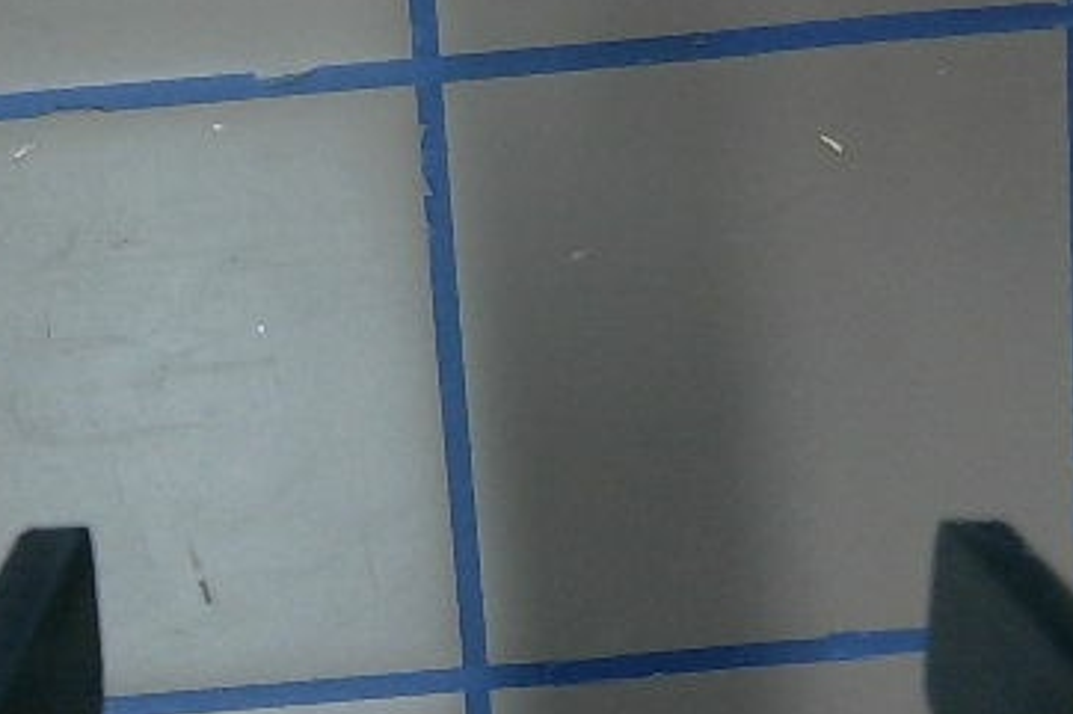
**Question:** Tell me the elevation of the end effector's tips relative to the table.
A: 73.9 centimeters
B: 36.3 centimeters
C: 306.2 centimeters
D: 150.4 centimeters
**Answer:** B

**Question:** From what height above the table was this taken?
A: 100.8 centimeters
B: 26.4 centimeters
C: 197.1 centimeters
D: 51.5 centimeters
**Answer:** D

